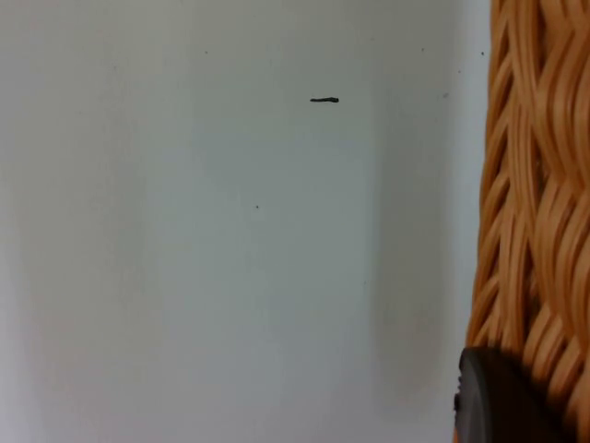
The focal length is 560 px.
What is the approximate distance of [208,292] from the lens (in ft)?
0.84

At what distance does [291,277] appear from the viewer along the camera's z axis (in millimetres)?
274

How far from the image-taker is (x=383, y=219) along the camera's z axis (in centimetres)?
28.9

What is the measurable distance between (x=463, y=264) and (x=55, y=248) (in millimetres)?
212

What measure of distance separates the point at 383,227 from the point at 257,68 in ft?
0.34

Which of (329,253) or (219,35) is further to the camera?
(329,253)

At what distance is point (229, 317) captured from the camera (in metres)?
0.27

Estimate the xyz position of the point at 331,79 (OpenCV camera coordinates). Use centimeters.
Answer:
(1.5, -6.8, 25.6)

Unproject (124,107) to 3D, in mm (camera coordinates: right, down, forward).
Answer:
(-68, -48, 222)

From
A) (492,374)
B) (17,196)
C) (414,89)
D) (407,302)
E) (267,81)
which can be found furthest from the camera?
(407,302)

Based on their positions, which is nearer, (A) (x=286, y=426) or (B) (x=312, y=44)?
(B) (x=312, y=44)

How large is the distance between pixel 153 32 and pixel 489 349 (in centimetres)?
16.8

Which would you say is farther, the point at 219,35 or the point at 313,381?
the point at 313,381

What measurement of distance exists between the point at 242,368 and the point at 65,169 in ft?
0.40

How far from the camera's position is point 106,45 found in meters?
0.21

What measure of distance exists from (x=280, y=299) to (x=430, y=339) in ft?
0.33

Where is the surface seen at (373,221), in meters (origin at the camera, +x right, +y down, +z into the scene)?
(0.038, -0.005, 0.286)

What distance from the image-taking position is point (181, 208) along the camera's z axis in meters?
0.24

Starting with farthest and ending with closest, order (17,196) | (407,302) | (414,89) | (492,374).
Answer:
(407,302), (414,89), (17,196), (492,374)

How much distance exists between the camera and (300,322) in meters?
0.28

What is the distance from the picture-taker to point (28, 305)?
8.86 inches

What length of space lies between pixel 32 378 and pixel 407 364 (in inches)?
7.53

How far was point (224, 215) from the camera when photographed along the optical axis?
0.25 metres
